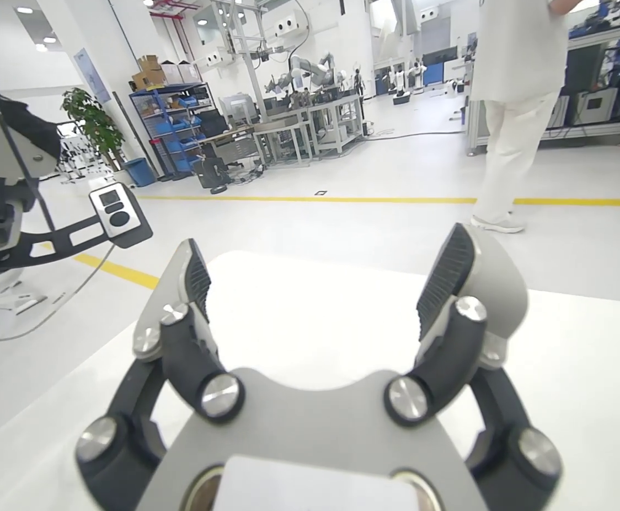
### Tell me how far it is between the spot at (418, 27) and the spot at (566, 251).
a. 3.92 m b. 2.59 m c. 5.93 m d. 8.97 m
c

### Tell me how far it is between the spot at (186, 212) and the spot at (378, 167).
a. 0.49 m b. 0.85 m c. 2.52 m d. 1.46 m
c

### Tell me how far it is between the spot at (581, 227) and the spot at (168, 237).
a. 0.75 m b. 1.23 m c. 3.32 m d. 2.02 m
c

### Who is nearer to the camera, the spot at (418, 27) or the spot at (351, 175)?
a. the spot at (418, 27) b. the spot at (351, 175)
b

### What's the depth to the spot at (378, 167)?
a. 2.92 m b. 2.07 m
a

